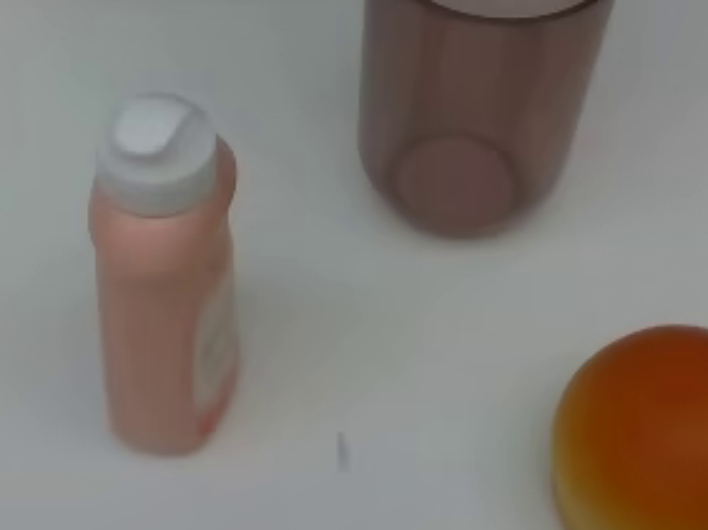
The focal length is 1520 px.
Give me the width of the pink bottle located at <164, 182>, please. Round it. 0.03 metres.
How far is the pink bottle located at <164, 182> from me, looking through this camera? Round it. 0.33 metres.
